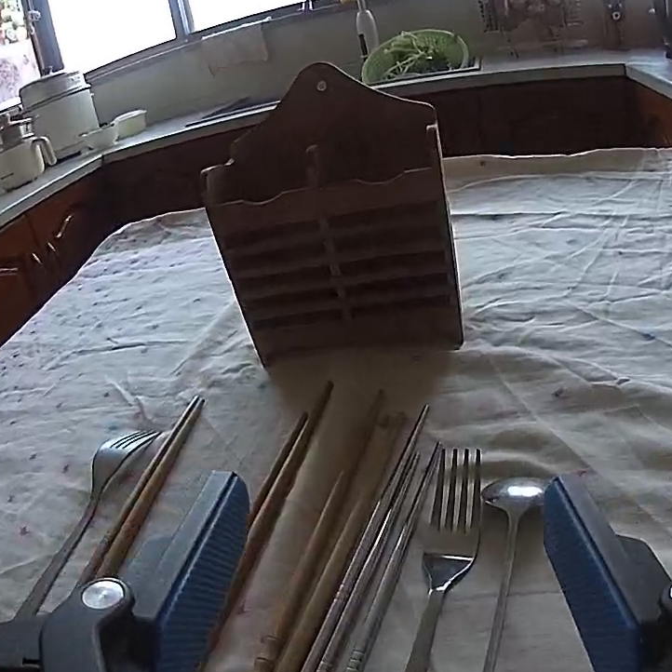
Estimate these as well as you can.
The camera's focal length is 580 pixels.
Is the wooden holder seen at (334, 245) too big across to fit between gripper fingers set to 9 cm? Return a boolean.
True

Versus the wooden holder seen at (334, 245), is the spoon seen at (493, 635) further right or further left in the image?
right

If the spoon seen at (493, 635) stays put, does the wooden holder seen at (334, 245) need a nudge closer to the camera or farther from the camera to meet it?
closer

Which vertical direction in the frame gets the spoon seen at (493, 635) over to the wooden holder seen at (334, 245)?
up

